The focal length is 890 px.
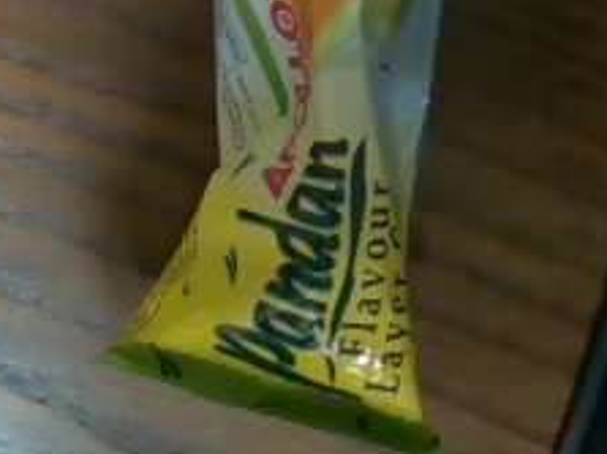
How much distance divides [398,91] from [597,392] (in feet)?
0.244

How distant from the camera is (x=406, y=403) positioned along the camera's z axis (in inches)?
5.70

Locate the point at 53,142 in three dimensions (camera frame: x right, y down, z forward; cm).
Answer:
(-4.8, -1.6, 16.6)

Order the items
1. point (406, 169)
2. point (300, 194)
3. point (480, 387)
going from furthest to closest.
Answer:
point (480, 387) → point (406, 169) → point (300, 194)

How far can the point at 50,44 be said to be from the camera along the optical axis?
16.5 cm

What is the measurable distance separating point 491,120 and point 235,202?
0.059 metres

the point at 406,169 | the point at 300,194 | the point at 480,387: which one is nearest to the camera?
the point at 300,194

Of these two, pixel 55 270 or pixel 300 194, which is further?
pixel 55 270

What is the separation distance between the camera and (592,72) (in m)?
0.185

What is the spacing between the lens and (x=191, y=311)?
146mm

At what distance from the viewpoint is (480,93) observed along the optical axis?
0.595 ft

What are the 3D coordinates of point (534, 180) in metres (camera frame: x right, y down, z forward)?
(0.042, -0.008, 0.184)

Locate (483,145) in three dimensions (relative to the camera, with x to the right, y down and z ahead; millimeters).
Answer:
(32, -15, 182)

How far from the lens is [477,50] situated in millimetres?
181

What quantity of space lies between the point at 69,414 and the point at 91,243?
3.5cm

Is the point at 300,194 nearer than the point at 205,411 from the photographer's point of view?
Yes

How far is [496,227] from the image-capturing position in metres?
0.183

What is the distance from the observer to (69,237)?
0.167 meters

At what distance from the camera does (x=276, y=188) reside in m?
0.143

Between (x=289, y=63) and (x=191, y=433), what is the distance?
0.075 metres

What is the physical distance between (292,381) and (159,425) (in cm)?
4.2

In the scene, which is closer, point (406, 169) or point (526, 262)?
point (406, 169)
